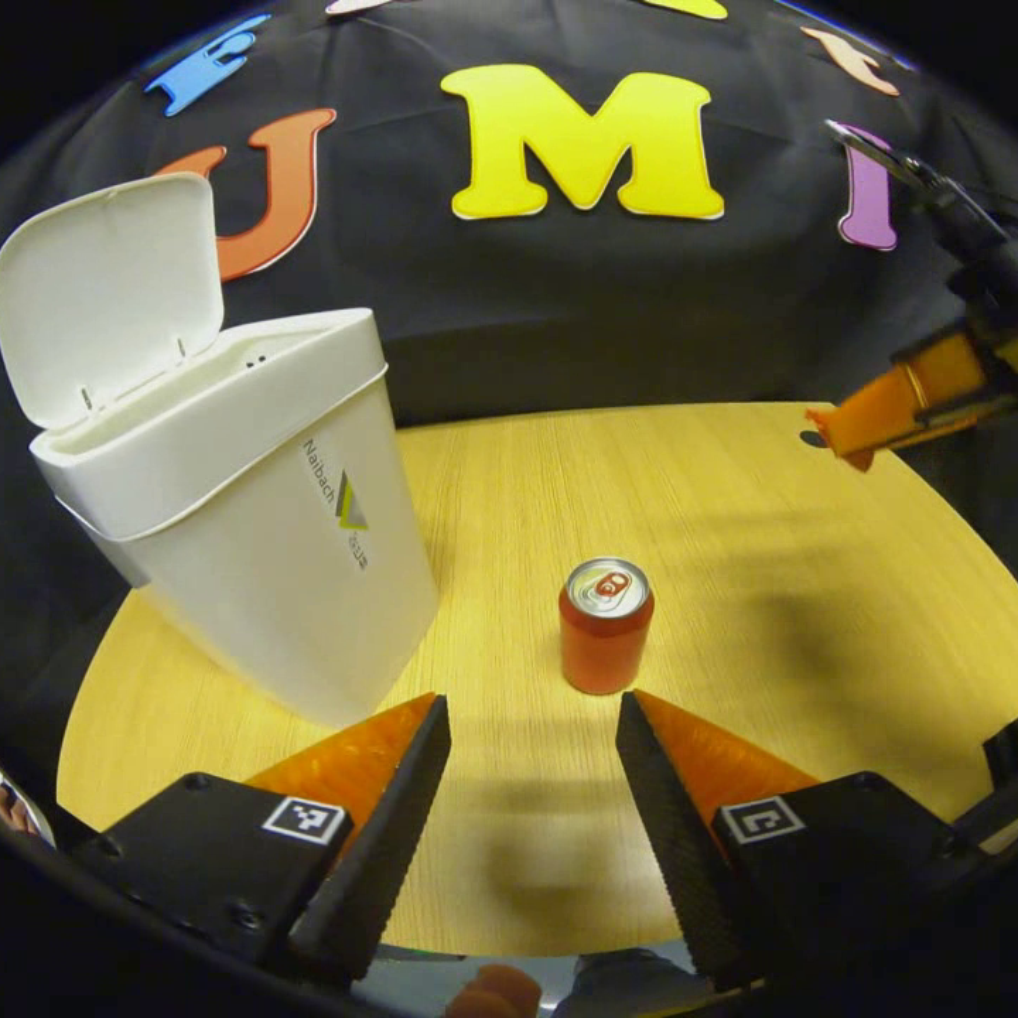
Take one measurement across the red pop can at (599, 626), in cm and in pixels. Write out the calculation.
Physical span ≈ 5.3 cm
Endpoints: (562, 626), (649, 626)
Span in pixels = 649 - 562 = 87 px
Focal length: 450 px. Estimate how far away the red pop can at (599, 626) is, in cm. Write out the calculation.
Distance = focal length × physical span / span in pixels = 450 × 5.3 / 87 = 27.4 cm
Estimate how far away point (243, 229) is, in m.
0.364
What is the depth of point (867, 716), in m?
0.271
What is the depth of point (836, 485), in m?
0.506
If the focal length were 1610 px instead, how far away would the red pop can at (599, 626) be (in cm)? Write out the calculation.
Distance = focal length × physical span / span in pixels = 1610 × 5.3 / 87 = 98.1 cm
